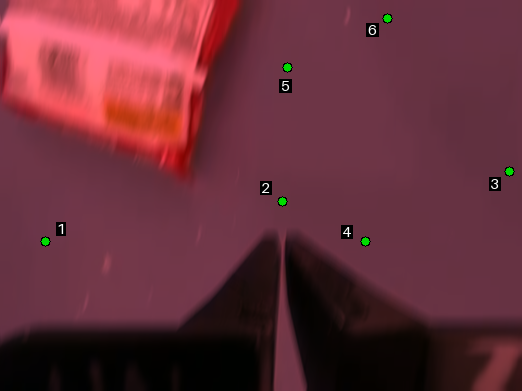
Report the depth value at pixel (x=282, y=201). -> about 172 millimeters
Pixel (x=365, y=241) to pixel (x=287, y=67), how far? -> about 88 millimeters
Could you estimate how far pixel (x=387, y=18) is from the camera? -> about 150 millimeters
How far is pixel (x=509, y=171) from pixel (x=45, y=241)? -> about 262 millimeters
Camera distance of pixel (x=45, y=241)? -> about 233 millimeters
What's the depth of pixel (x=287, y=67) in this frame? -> about 167 millimeters
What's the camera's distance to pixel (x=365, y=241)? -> about 159 millimeters
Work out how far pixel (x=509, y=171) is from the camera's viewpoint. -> about 138 millimeters
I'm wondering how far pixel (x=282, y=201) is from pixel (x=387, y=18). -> about 92 millimeters
